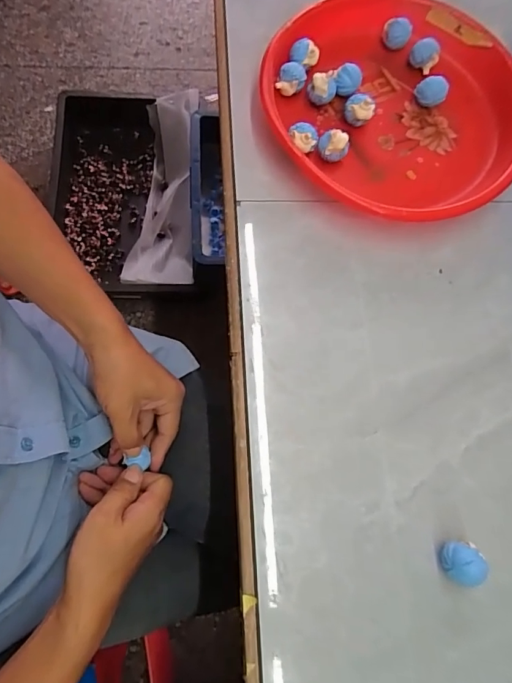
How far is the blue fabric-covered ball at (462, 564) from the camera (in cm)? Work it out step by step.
Endpoints: (438, 564), (487, 564)
Physical size: about 3.5 cm
Size in pixels = 487 - 438 = 49 px
Focal length: about 440 px
Depth = focal length * physical size / size in pixels = 440 * 3.5 / 49 = 31.4 cm
